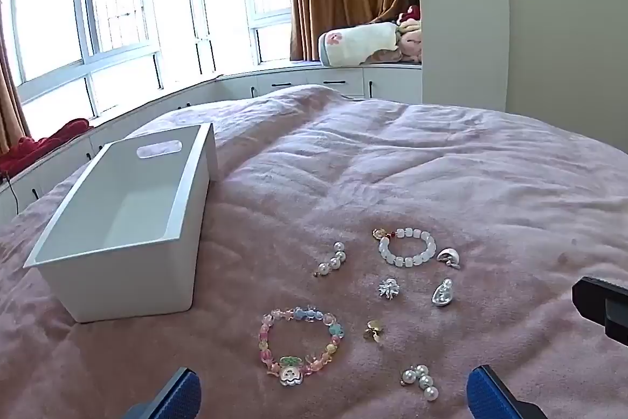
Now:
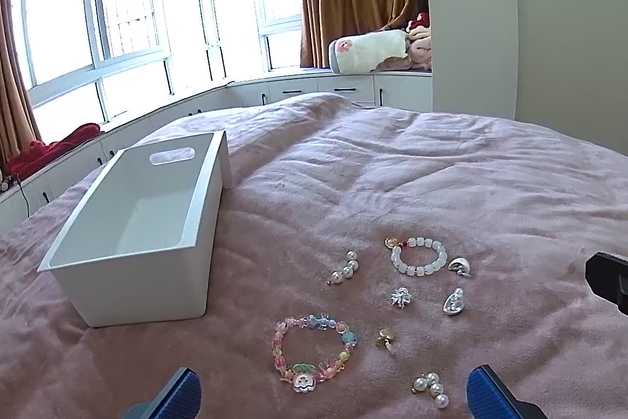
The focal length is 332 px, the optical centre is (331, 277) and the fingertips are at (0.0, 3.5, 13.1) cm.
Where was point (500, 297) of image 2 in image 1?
[489, 288]
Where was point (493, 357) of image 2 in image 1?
[483, 350]
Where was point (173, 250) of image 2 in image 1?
[158, 242]
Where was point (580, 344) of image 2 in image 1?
[572, 336]
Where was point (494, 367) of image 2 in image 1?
[488, 363]
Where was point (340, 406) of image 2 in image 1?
[328, 400]
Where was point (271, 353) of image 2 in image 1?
[258, 346]
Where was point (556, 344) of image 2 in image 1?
[546, 336]
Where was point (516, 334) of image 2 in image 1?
[506, 326]
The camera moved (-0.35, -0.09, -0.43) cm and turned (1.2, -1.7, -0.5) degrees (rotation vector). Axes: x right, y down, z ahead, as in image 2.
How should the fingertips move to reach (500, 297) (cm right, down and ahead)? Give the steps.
Match in image 1: (489, 288)
Lens distortion: too large to triangulate
Depth ≈ 31.0 cm
Right of the camera ≈ 17.4 cm
Down from the camera ≈ 2.0 cm
Offset = (right, down, depth) − fingertips = (17.4, 2.0, 31.0) − (0.0, 3.5, 13.1) = (17.4, -1.5, 17.9) cm
Between the fingers? no
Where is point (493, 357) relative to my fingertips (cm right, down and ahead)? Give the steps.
Match in image 1: (483, 350)
Lens distortion: too large to triangulate
Depth ≈ 26.6 cm
Right of the camera ≈ 14.5 cm
Down from the camera ≈ 7.1 cm
Offset = (right, down, depth) − fingertips = (14.5, 7.1, 26.6) − (0.0, 3.5, 13.1) = (14.5, 3.6, 13.5) cm
Between the fingers? no
